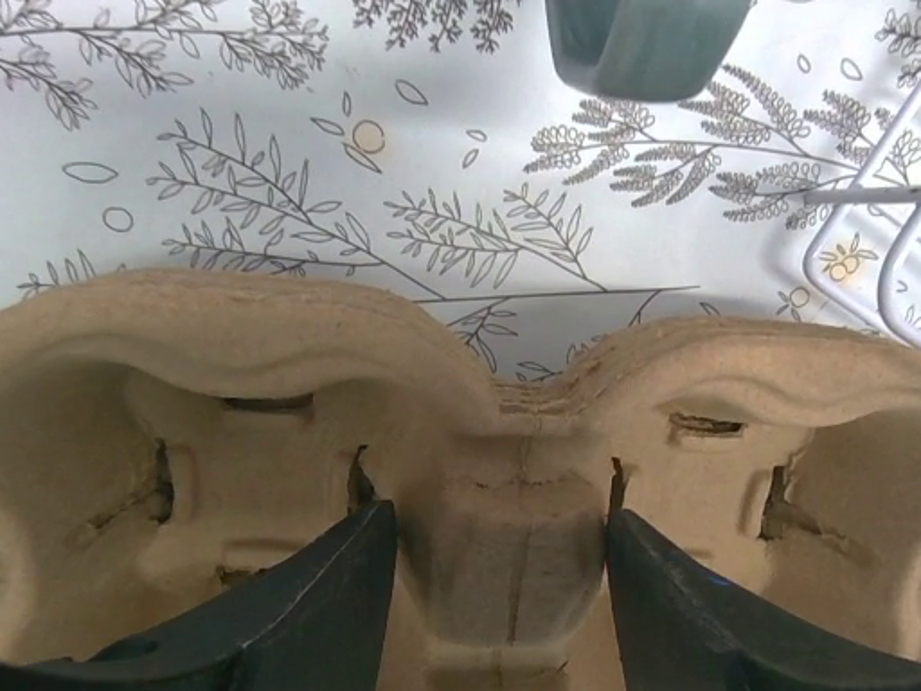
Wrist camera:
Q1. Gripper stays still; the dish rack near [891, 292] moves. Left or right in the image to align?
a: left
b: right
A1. a: left

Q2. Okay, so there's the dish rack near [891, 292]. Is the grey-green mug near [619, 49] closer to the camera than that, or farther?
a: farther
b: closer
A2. b: closer

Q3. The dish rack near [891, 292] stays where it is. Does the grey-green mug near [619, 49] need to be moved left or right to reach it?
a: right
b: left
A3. a: right

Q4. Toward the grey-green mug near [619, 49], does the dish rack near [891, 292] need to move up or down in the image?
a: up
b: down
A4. a: up

